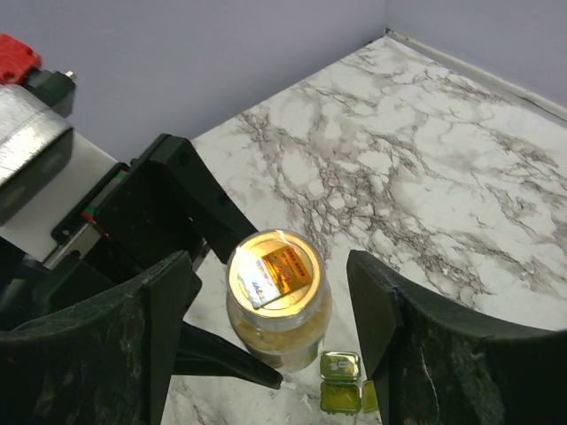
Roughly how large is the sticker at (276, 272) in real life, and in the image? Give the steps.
Real span ≈ 2.4 cm
Edges: (245, 288), (301, 261)
Apparent span = √((301 − 245)² + (288 − 261)²) = 62 px
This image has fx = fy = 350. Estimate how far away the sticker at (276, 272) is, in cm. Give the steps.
Depth = focal length × real span ÷ apparent span = 350 × 2.4 ÷ 62 = 13.5 cm
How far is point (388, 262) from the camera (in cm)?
44.3
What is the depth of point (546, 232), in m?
0.426
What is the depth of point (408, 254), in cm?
44.3
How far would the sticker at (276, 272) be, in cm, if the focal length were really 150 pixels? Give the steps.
Depth = focal length × real span ÷ apparent span = 150 × 2.4 ÷ 62 = 5.8 cm
